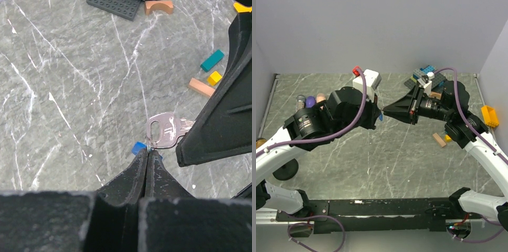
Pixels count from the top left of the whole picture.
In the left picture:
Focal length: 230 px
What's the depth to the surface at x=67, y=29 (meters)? I'd say 0.599 meters.
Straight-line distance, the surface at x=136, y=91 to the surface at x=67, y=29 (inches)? Approximately 9.3 inches.
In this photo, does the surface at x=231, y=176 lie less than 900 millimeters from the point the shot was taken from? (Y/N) Y
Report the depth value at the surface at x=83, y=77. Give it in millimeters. Depth: 566 millimeters.
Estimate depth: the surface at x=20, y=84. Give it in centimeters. About 55.4 centimeters from the camera.
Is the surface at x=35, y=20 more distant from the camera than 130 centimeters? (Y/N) N
